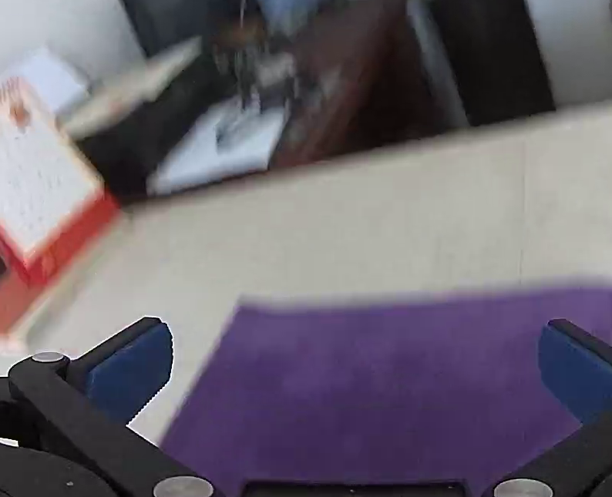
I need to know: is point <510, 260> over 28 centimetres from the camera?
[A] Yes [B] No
A
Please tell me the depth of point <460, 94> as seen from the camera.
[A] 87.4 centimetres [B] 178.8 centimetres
B
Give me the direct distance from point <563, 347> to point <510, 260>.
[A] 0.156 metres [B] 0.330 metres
B
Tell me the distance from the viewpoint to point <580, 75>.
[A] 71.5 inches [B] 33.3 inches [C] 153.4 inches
A
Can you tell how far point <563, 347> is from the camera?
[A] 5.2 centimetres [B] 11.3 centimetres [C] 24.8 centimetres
B
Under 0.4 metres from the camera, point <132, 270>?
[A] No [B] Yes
A
